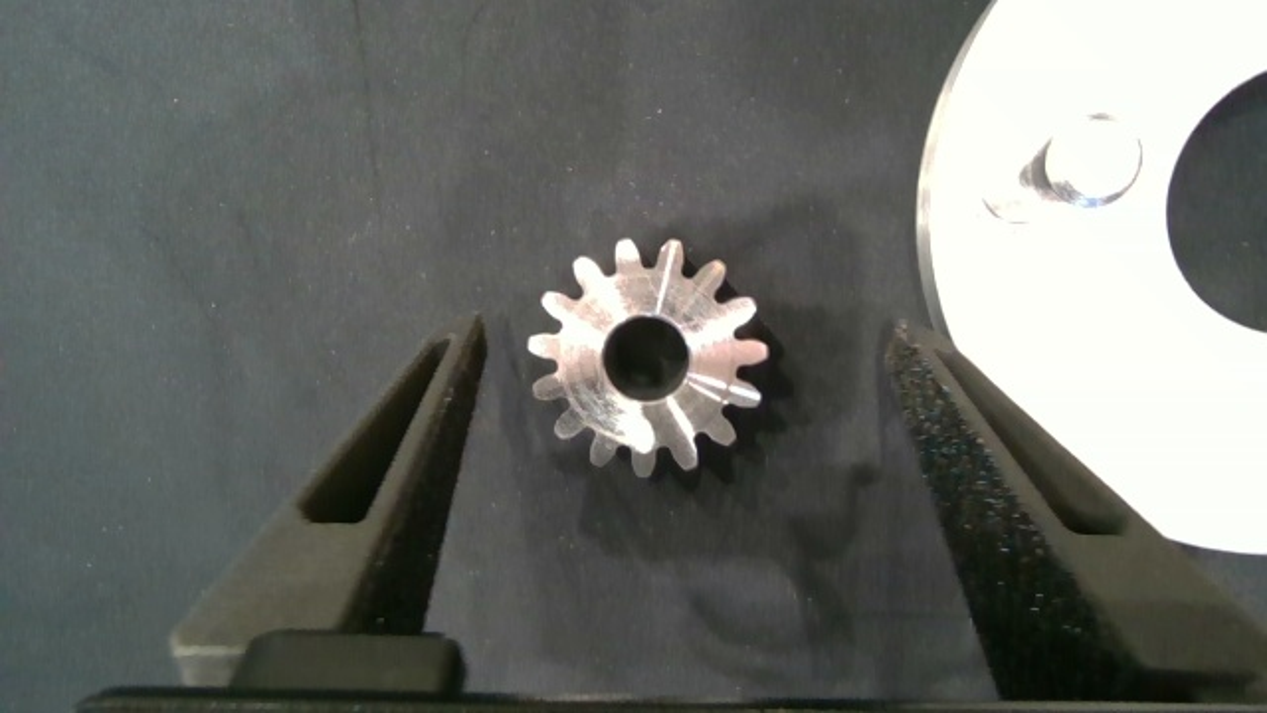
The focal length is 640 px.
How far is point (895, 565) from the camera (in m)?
0.142
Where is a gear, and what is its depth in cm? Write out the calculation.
Location: (662, 383)
Endpoints: (648, 268), (648, 476)
Span in pixels = 476 - 268 = 208 px
True span ≈ 4.0 cm
Distance from the camera = focal length * true span / span in pixels = 640 * 4.0 / 208 = 12.3 cm
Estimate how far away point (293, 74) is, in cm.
13.4
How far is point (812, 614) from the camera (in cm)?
14.4
